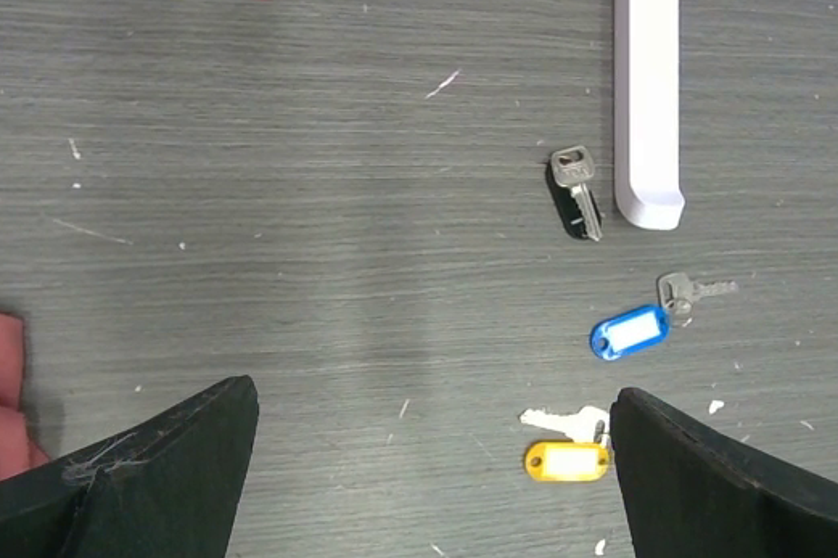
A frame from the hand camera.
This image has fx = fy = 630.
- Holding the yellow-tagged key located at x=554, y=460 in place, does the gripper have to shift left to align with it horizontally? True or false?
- False
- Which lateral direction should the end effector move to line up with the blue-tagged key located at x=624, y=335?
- Right
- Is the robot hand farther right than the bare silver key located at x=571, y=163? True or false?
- False
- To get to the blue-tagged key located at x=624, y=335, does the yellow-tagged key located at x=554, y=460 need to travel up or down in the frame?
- Up
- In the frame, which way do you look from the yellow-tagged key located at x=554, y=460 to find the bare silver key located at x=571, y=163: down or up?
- Up
